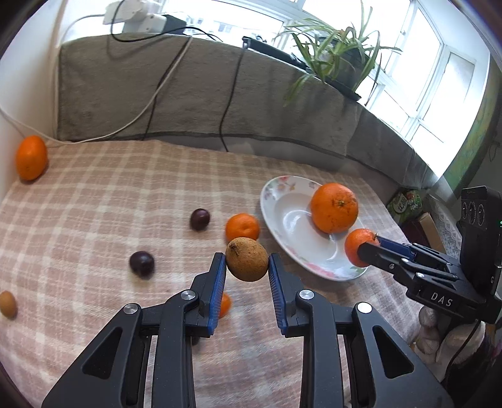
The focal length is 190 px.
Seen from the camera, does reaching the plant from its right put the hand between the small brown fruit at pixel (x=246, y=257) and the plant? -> no
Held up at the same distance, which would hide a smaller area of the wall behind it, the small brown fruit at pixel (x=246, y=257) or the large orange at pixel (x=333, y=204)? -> the small brown fruit
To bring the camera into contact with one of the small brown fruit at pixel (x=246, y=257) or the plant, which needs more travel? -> the plant
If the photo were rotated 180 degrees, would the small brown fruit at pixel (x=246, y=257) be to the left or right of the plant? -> right
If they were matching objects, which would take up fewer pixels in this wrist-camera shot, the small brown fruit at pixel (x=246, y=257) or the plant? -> the plant
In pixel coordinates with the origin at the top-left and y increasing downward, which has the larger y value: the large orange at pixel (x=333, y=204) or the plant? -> the large orange
